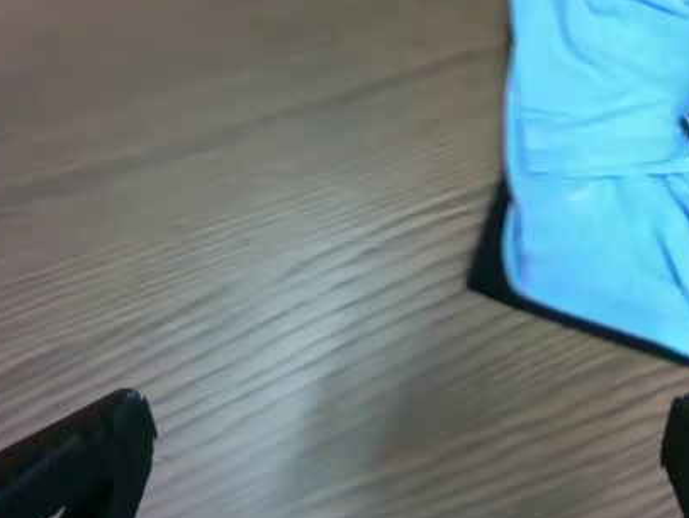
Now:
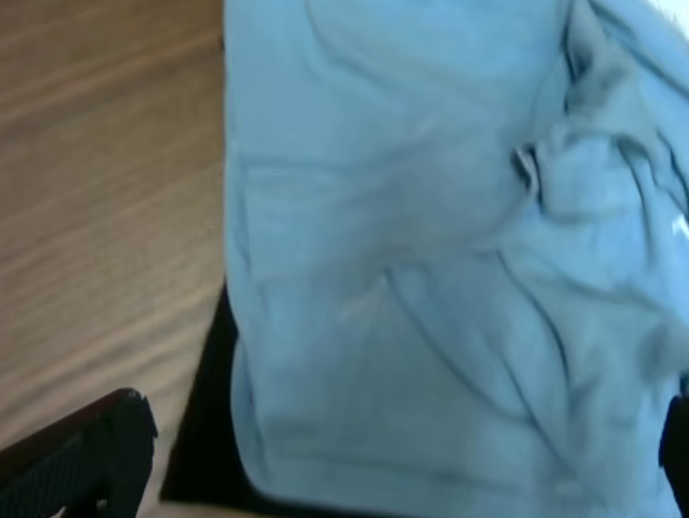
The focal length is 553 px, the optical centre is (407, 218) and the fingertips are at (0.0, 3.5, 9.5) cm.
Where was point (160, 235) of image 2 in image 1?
[466, 145]
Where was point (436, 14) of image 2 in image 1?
[637, 34]
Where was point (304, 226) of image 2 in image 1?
[554, 146]
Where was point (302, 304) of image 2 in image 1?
[550, 190]
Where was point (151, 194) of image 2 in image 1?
[462, 122]
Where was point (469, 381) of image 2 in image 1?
[639, 251]
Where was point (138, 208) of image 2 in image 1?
[454, 129]
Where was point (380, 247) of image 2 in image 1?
[596, 163]
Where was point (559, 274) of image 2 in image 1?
out of view
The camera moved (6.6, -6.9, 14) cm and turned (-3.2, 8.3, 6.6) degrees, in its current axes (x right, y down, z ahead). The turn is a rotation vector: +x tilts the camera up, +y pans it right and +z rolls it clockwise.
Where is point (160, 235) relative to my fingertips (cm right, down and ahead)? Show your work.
Match in image 1: (466, 145)
Lens distortion: small
With the camera's turn undone = (466, 145) rotated by (3.2, -8.3, -6.6) degrees = (375, 112)
Shift in x = 375 - 160 = 215 px
Pixels from centre = 375 - 407 = -32 px
Depth = (focal length × move right - pixels from centre × move ahead) / shift = (553 × 6.6 - (-32) × 14) / 215 = (3649.8 - (-448)) / 215 = 4097.8 / 215 = 19.1 cm
Right of the camera = (x - centre x) × depth / focal length = (160 - 407) × 19.1 / 553 = -8.5 cm
Down from the camera = (y - centre y) × depth / focal length = (235 - 218) × 19.1 / 553 = 0.6 cm
Offset = (right, down, depth) - fingertips = (-8.5, 0.6, 19.1) - (0.0, 3.5, 9.5) = (-8.5, -2.9, 9.6) cm
If I closed now, would that point be between the fingertips? no
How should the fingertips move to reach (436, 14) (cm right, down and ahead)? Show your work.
Match in image 1: (637, 34)
Lens distortion: small
With the camera's turn undone = (637, 34) rotated by (3.2, -8.3, -6.6) degrees = (528, -12)
Shift in x = 528 - 436 = 92 px
Pixels from centre = 528 - 407 = 121 px
Depth = (focal length × move right - pixels from centre × move ahead) / shift = (553 × 6.6 - 121 × 14) / 92 = (3649.8 - 1694) / 92 = 1955.8 / 92 = 21.3 cm
Right of the camera = (x - centre x) × depth / focal length = (436 - 407) × 21.3 / 553 = 1.1 cm
Down from the camera = (y - centre y) × depth / focal length = (14 - 218) × 21.3 / 553 = -7.9 cm
Offset = (right, down, depth) - fingertips = (1.1, -7.9, 21.3) - (0.0, 3.5, 9.5) = (1.1, -11.4, 11.8) cm
If I closed now, would that point be between the fingertips? no
